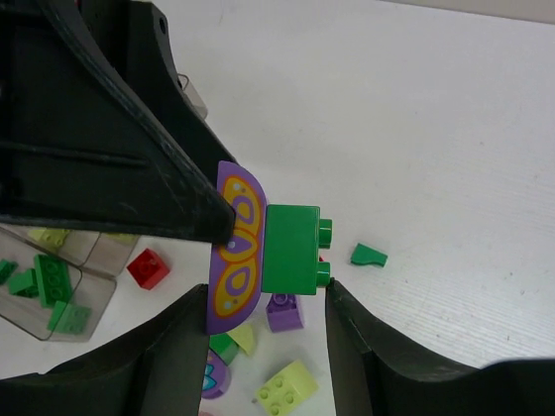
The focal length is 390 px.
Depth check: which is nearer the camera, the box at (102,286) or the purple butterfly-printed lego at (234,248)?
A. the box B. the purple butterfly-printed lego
B. the purple butterfly-printed lego
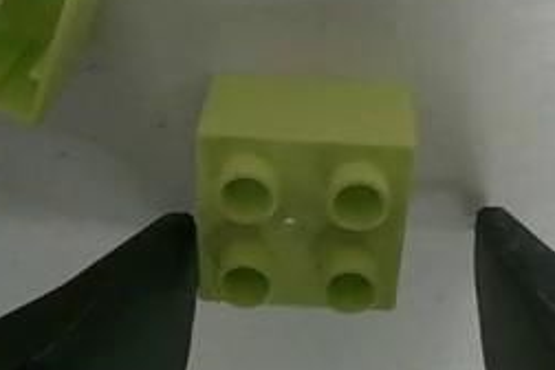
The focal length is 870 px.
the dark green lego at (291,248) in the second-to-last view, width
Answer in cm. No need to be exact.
2 cm
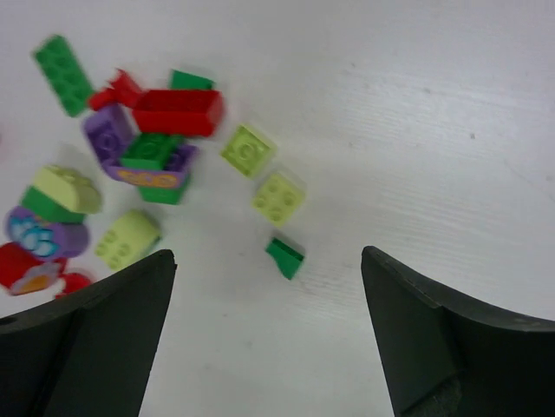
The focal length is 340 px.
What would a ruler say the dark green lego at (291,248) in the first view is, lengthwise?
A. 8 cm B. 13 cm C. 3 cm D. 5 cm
C. 3 cm
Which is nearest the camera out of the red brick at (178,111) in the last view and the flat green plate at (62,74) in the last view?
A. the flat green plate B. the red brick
B. the red brick
